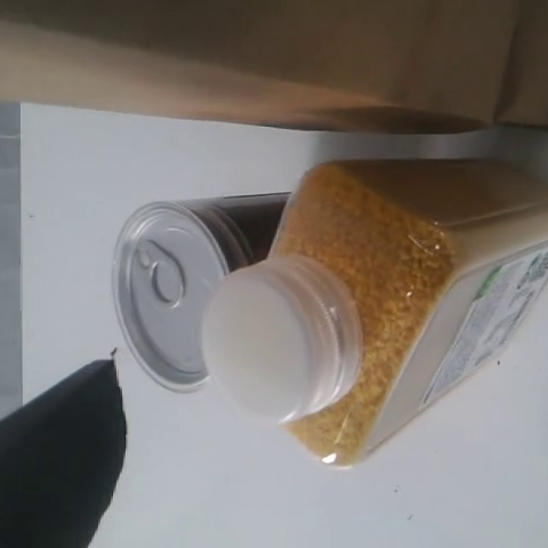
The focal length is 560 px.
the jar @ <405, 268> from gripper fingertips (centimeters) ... 3.8
